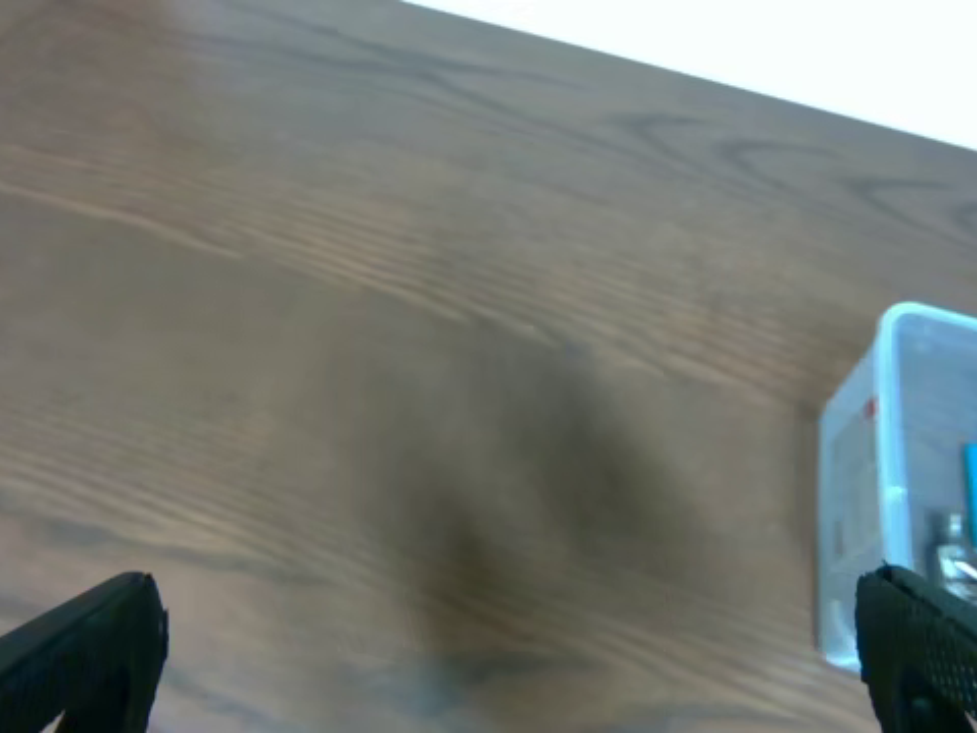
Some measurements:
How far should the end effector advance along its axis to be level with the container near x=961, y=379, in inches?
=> 10.9
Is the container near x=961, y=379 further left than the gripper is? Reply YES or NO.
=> NO
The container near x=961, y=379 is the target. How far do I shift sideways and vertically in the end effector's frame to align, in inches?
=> right 9.9 and down 4.1
